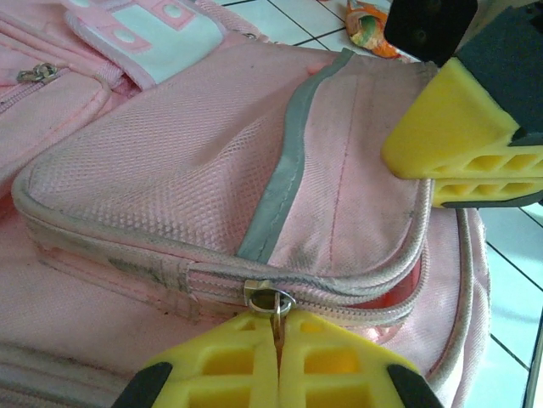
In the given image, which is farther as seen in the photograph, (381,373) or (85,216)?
(85,216)

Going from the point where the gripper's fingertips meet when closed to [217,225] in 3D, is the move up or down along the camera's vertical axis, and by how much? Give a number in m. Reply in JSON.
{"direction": "up", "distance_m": 0.029}

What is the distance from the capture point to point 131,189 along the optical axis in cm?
10.5

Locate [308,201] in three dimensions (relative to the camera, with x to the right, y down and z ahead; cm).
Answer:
(1.2, -0.1, 10.2)

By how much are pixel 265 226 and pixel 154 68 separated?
0.15 metres

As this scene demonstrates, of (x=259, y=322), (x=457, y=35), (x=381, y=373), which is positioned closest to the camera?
(x=381, y=373)

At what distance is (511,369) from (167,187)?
0.32 m

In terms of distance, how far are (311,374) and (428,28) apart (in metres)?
0.18

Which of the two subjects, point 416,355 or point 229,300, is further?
point 416,355

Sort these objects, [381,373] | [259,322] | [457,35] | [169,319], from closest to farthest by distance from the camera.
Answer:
1. [381,373]
2. [259,322]
3. [169,319]
4. [457,35]

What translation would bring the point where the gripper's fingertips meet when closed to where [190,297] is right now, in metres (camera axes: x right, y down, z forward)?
(-0.024, -0.008, 0.000)

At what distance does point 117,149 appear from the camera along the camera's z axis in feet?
0.40

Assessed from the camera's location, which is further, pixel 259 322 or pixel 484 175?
pixel 484 175

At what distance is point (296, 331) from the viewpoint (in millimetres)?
77

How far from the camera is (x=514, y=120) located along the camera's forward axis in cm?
9.8

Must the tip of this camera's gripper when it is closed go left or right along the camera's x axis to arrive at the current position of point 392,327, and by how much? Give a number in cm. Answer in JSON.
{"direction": "right", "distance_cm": 3.8}

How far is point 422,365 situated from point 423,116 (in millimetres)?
84

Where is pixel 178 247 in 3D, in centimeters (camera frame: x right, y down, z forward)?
(-2.4, 1.1, 8.9)

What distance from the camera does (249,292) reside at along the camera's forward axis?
8.4 centimetres

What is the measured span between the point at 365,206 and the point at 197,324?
0.210ft

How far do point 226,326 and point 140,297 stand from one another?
38mm

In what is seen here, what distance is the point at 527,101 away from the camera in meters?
0.10

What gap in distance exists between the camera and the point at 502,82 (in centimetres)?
10.4

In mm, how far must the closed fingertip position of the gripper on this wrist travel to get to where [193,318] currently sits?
27

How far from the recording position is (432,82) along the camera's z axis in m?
0.11

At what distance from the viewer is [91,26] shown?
7.88 inches

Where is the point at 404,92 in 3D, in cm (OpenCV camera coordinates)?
(6.1, -5.1, 15.1)
